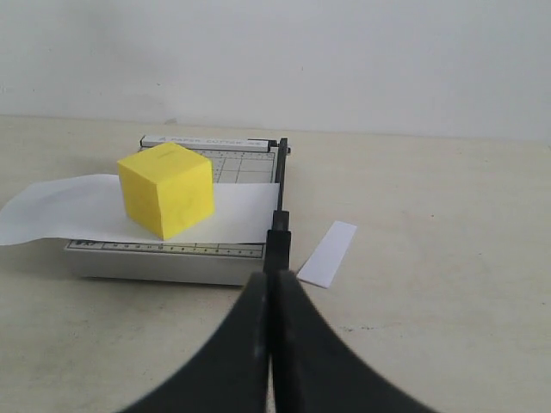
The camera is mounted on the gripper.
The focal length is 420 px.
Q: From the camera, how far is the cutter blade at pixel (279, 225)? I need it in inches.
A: 14.0 inches
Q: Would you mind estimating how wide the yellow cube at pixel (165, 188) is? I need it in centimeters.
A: 8.7 centimeters
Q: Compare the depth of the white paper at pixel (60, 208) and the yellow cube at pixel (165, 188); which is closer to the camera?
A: the yellow cube
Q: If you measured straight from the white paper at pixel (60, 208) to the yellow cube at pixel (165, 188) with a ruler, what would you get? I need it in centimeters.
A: 13.4 centimeters
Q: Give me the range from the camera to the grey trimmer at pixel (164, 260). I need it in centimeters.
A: 37.3 centimeters
